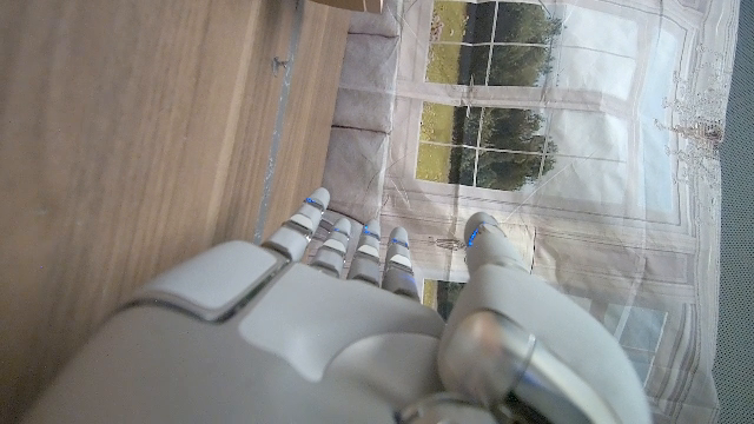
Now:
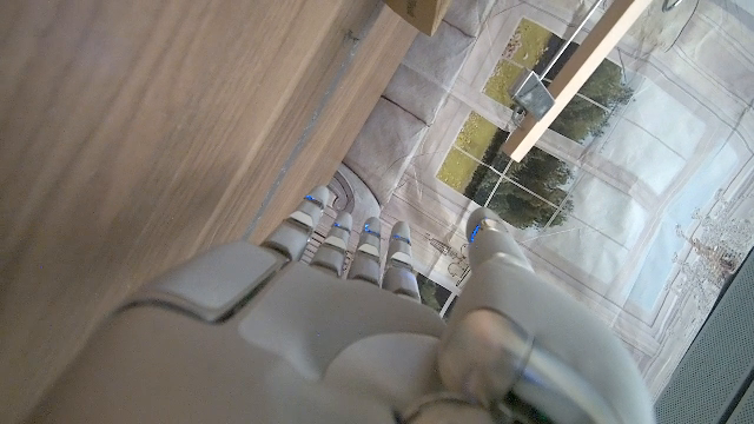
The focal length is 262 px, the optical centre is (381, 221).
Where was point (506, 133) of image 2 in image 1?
[463, 108]
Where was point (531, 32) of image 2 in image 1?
[448, 9]
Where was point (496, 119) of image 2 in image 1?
[449, 99]
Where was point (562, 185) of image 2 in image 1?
[537, 131]
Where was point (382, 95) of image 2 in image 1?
[333, 125]
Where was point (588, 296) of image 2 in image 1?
[610, 223]
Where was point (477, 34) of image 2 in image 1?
[399, 32]
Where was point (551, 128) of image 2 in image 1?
[504, 85]
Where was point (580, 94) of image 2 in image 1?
[515, 43]
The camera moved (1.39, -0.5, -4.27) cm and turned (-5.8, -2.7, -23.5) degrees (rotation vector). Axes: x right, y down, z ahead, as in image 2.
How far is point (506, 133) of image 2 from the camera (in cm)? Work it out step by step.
Same point in image 1: (463, 108)
Lens distortion: small, but non-square pixels can throw off triangulation
Depth by eye: about 56.0 cm
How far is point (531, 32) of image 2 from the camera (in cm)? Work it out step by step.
Same point in image 1: (448, 9)
Lens distortion: small, but non-square pixels can throw off triangulation
Depth by eye: about 52.9 cm
